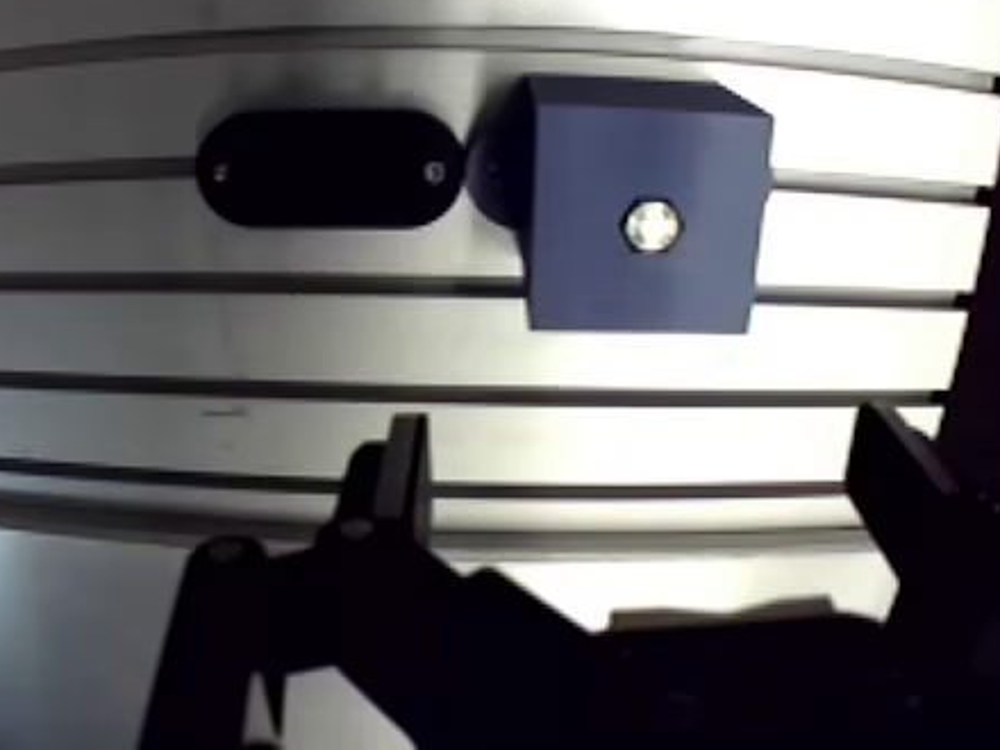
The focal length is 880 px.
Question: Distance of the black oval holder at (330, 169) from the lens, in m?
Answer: Its depth is about 0.32 m.

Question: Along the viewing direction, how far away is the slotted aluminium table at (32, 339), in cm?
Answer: Estimated at 36 cm.

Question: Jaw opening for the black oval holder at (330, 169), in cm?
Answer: 5 cm

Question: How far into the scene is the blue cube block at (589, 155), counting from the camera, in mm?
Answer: Somewhere near 259 mm.

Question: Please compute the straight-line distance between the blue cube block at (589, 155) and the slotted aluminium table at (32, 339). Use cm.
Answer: About 27 cm apart.

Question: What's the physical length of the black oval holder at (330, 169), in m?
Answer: It comes to about 0.10 m.

